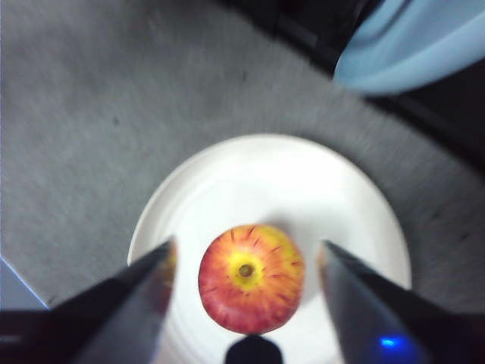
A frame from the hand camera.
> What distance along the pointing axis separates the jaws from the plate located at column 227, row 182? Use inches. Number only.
5.7
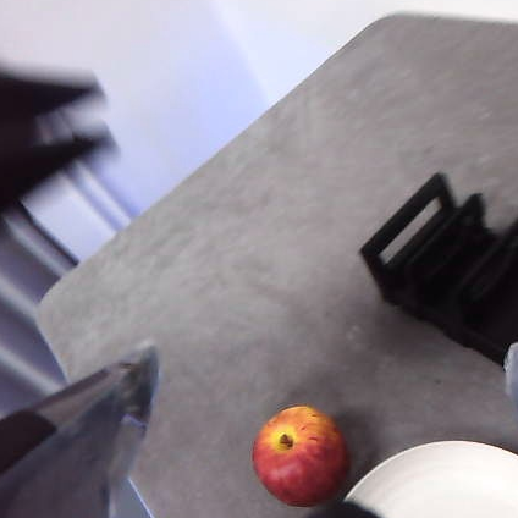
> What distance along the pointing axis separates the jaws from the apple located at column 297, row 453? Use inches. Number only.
8.6
